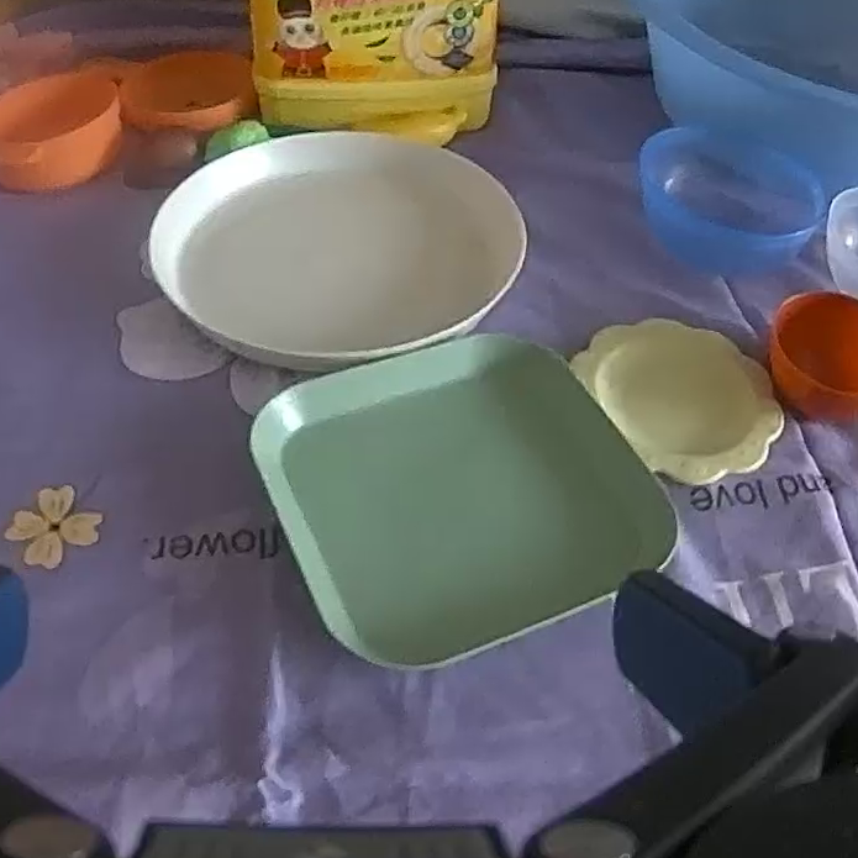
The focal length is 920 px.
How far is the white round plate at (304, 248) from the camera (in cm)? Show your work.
Real size ≈ 18.9 cm
Opposite edges: (159, 286), (517, 206)
Size in pixels = √((517 − 159)² + (286 − 206)²) = 367 px
Depth = focal length × real size ÷ size in pixels = 920 × 18.9 ÷ 367 = 47.4 cm
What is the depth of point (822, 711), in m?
0.074
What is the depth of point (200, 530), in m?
0.353
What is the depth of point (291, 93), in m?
0.541
